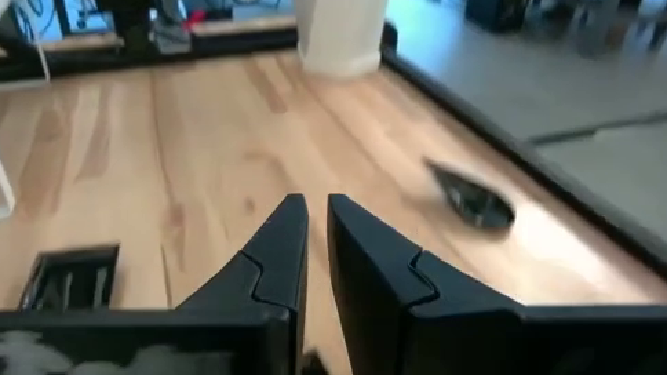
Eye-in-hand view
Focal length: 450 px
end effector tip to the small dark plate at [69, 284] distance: 28.7 centimetres.
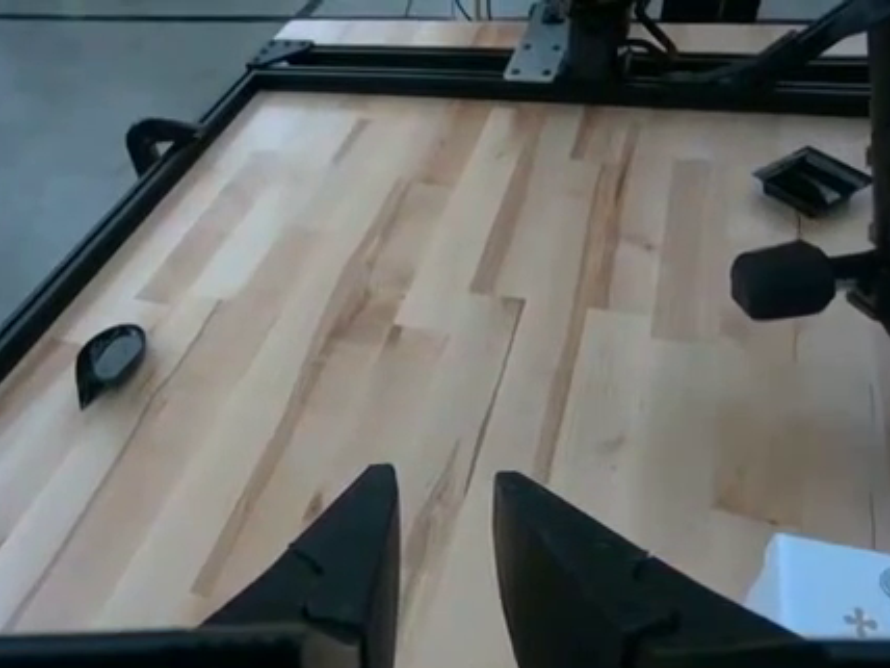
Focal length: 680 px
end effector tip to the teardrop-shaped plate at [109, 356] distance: 43.7 centimetres.
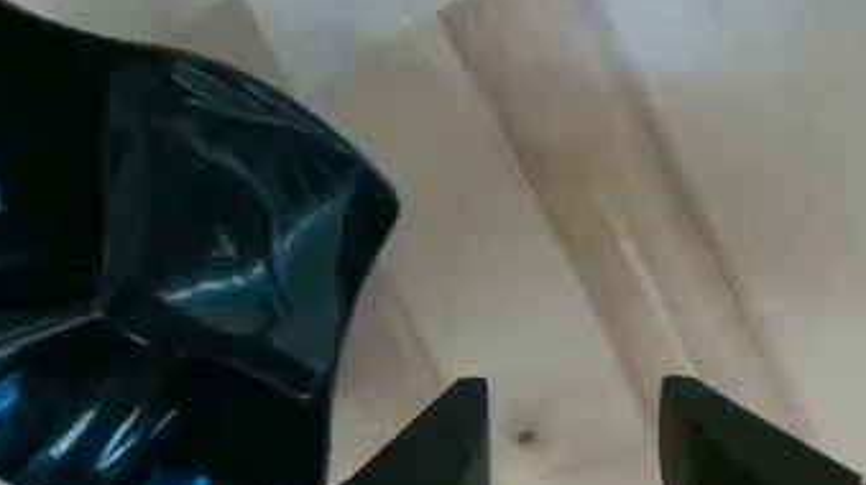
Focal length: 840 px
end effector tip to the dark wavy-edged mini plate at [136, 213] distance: 7.2 centimetres.
